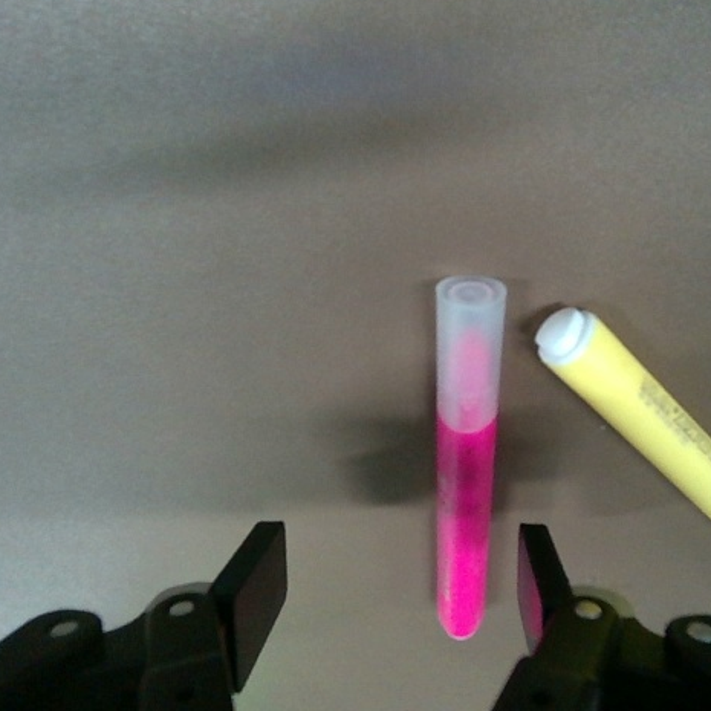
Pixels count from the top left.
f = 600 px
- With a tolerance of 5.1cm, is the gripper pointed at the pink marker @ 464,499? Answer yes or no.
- yes
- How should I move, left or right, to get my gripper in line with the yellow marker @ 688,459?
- Going by the photo, right.
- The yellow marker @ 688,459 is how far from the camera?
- That's 14.8cm.
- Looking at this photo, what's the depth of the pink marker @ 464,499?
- The pink marker @ 464,499 sits about 16.4cm away.
